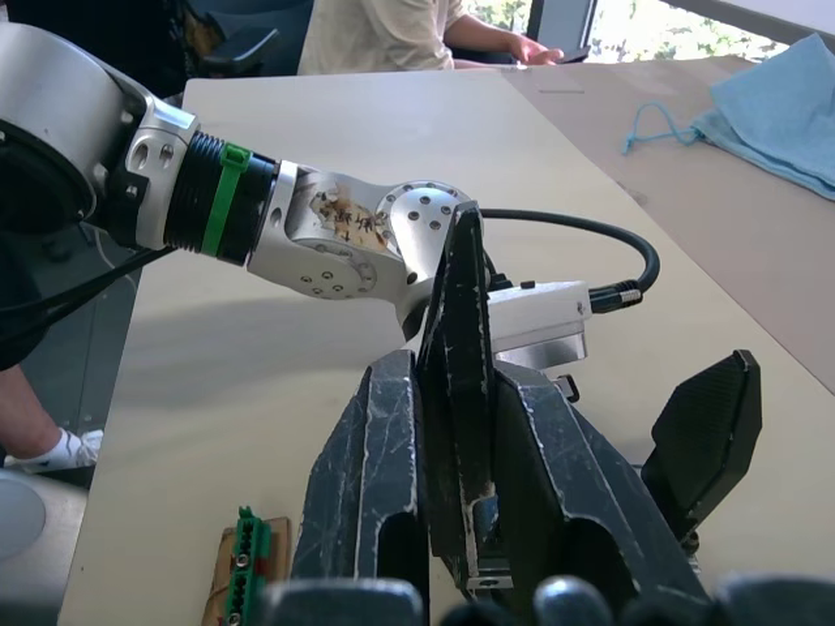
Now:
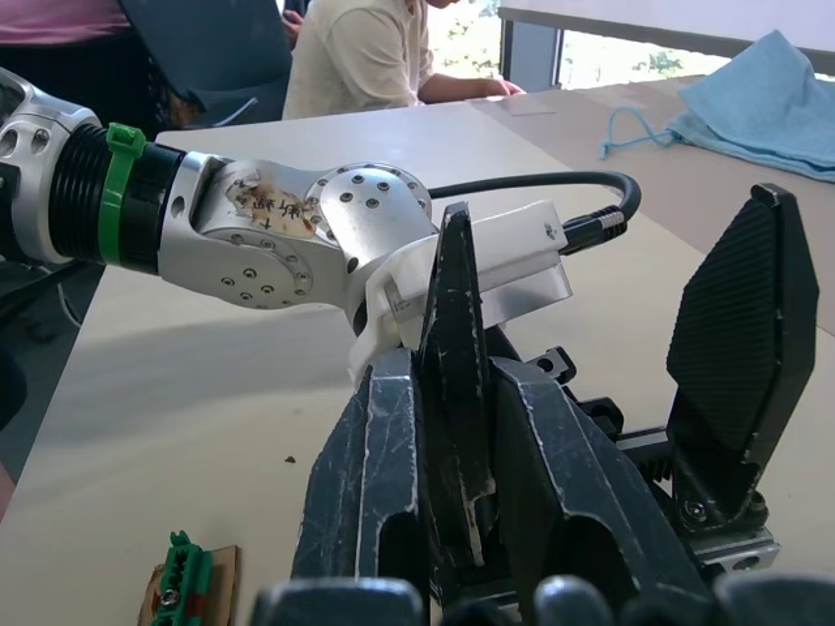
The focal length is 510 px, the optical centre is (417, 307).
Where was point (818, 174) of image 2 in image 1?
[828, 193]
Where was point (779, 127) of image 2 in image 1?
[800, 137]
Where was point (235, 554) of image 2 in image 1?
[286, 525]
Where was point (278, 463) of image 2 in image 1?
hidden
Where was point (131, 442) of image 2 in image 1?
[193, 415]
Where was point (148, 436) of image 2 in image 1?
[207, 410]
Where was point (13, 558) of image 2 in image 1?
[110, 509]
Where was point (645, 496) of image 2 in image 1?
on the gripper
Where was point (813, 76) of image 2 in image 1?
out of view
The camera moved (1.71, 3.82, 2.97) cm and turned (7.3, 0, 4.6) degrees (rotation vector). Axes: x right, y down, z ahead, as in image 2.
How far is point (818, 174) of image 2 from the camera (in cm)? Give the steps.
Match in image 1: (828, 193)
Lens distortion: too large to triangulate
Depth: about 40.3 cm
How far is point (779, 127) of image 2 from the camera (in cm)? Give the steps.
Match in image 1: (800, 137)
Lens distortion: too large to triangulate
Depth: about 45.5 cm
